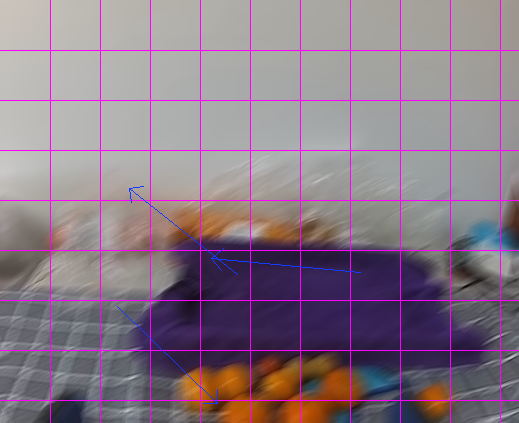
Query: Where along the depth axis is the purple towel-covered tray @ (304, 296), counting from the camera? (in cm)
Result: 46.0 cm
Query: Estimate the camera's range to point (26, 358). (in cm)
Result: 30.5 cm
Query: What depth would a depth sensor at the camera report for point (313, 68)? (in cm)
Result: 60.1 cm
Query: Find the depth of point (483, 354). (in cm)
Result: 35.7 cm
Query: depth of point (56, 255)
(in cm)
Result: 42.8 cm
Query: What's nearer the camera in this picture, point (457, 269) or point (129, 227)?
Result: point (129, 227)
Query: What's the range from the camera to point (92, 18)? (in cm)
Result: 52.8 cm
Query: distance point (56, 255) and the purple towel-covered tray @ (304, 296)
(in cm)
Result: 33.7 cm
